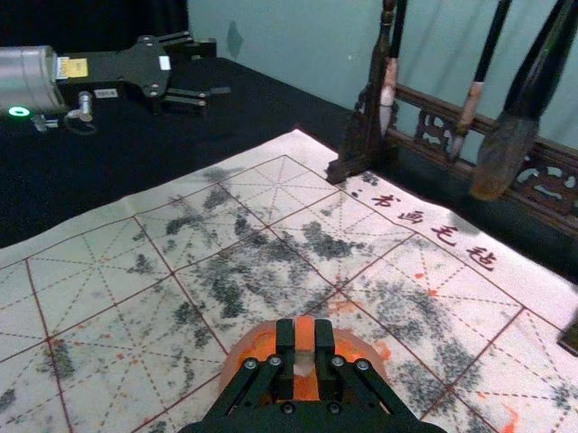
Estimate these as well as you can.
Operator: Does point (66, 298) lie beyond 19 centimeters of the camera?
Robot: yes
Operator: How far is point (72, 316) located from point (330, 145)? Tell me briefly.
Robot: approx 34.1 centimeters
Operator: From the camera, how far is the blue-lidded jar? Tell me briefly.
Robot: I don't see the blue-lidded jar anywhere in the frame.
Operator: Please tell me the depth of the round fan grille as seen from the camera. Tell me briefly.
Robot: No round fan grille in view, so I can't say.
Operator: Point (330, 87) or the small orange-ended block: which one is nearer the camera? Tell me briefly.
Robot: The small orange-ended block is closer.
